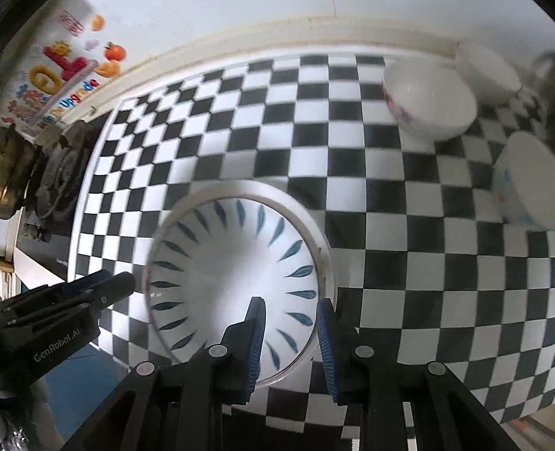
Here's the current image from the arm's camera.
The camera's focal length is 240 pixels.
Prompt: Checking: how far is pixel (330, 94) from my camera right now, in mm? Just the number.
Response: 275

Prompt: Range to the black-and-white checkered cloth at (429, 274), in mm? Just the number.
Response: 199

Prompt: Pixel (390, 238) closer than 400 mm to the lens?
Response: Yes.

